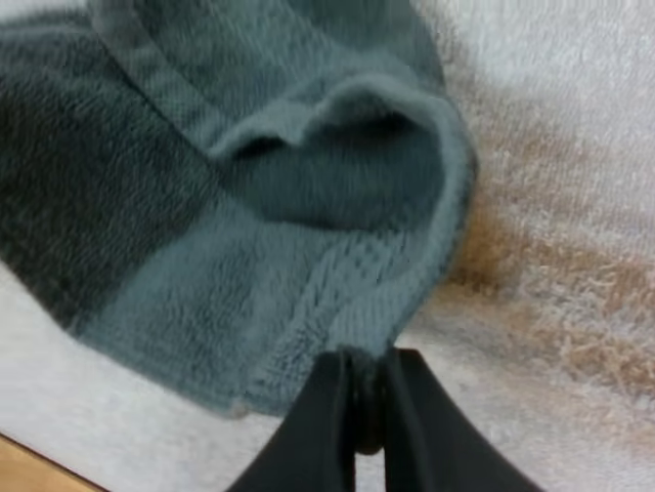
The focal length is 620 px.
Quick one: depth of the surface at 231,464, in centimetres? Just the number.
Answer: 34.1
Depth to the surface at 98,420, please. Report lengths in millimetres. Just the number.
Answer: 373
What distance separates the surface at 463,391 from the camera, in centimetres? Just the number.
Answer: 30.1
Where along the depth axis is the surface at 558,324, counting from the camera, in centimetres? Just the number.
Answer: 28.3
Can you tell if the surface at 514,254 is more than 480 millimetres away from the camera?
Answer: No
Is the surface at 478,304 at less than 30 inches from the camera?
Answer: Yes
